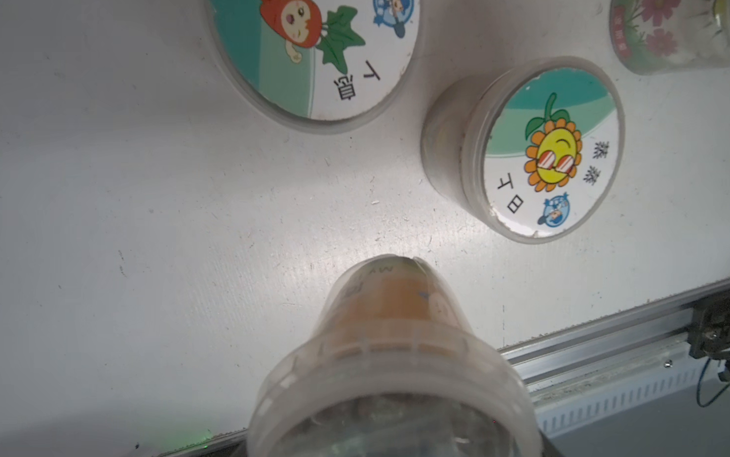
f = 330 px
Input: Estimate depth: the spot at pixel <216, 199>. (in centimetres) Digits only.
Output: 22.0
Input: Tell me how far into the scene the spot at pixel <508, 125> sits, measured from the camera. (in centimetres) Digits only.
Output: 15.3
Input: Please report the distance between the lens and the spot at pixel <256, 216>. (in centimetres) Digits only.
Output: 22.8
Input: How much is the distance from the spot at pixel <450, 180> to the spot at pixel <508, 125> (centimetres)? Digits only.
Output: 4.7
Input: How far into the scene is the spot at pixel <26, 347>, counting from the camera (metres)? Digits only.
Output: 0.226
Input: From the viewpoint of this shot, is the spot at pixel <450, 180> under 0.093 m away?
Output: no
